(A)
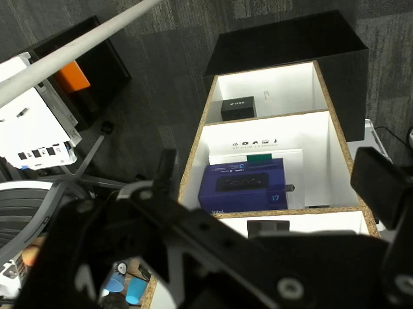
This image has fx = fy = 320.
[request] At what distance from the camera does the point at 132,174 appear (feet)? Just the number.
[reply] 6.2
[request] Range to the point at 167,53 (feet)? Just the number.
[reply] 4.8
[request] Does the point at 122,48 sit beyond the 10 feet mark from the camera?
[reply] no
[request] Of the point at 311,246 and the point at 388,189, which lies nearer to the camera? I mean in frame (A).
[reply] point at 311,246
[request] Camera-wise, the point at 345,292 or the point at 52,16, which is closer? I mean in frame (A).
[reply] point at 345,292
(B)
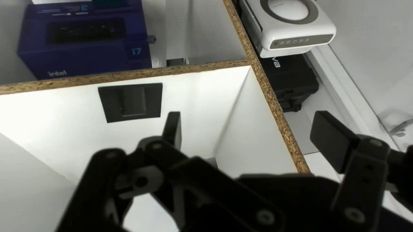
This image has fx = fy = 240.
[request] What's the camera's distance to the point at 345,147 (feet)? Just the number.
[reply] 0.4
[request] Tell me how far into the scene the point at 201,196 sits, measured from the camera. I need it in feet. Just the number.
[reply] 0.3
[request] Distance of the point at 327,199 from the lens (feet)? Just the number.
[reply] 0.3
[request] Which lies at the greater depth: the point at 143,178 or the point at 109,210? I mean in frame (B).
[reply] point at 143,178
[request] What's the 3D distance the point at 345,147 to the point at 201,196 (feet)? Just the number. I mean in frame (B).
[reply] 0.3
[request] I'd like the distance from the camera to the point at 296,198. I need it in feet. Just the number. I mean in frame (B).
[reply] 0.3
